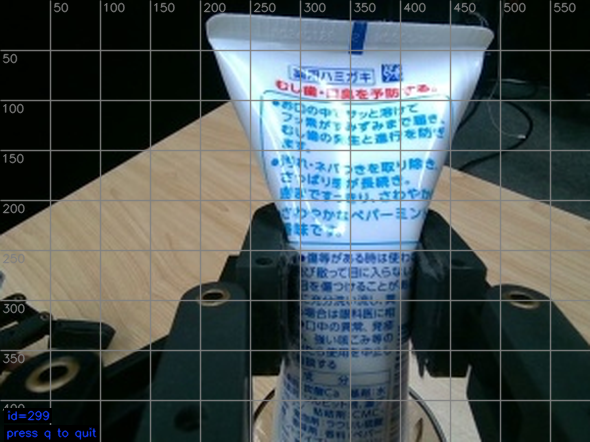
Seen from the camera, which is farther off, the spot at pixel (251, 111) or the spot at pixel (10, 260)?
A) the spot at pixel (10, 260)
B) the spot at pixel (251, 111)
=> A
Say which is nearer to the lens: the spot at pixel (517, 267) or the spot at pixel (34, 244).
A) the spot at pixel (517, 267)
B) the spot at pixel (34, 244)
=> A
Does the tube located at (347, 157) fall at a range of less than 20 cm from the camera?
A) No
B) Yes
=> B
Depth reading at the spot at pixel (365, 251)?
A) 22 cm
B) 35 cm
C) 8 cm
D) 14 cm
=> C
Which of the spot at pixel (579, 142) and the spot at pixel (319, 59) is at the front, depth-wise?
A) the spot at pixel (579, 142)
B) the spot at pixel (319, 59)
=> B
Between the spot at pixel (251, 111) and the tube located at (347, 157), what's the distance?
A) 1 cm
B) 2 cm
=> B
